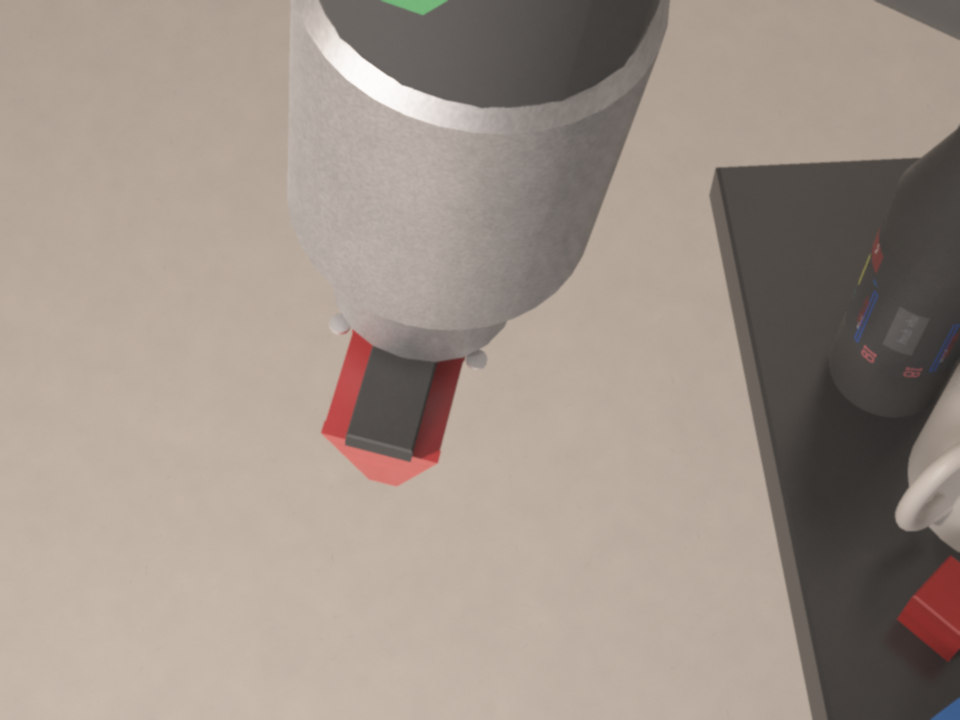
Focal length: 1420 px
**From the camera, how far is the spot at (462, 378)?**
approximately 1.80 metres

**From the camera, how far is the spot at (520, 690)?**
approximately 1.58 metres

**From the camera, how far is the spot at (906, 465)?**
approximately 0.72 metres

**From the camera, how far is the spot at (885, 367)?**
approximately 0.70 metres

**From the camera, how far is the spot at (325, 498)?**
approximately 1.71 metres

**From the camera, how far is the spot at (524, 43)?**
approximately 0.21 metres

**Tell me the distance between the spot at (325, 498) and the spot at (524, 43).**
approximately 1.52 metres

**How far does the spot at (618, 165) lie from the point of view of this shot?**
approximately 1.99 metres

